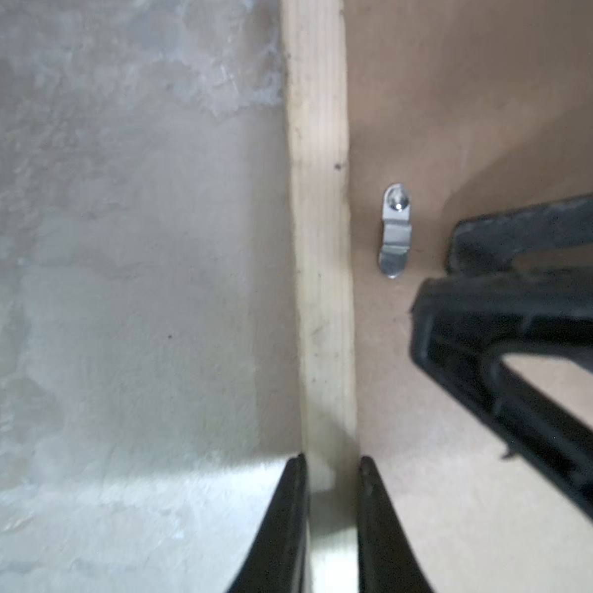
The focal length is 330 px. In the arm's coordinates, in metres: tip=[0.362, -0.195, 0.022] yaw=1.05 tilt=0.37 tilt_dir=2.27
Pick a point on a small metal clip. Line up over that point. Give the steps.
Small metal clip: pixel (396, 202)
Going straight down, the gripper lands at: (320, 447)
Gap right in the image ≈ 0.023 m
Gap up in the image ≈ 0.073 m
Image right, in the arm's axes = (cos(yaw), sin(yaw)) = (cos(1.05), sin(1.05)) = (0.498, 0.867)
Image up, in the arm's axes = (-sin(yaw), cos(yaw)) = (-0.867, 0.498)
Move = gap right × image right + gap up × image up = 0.023 × (0.498, 0.867) + 0.073 × (-0.867, 0.498) = (-0.052, 0.056) m
New position = tip + move = (0.362, -0.195) + (-0.052, 0.056) = (0.310, -0.139) m
Length of the move = √((-0.052)² + 0.056²) = 0.076 m
Already lined up (within 0.02 m)? 0.076 ≥ 0.02, so no
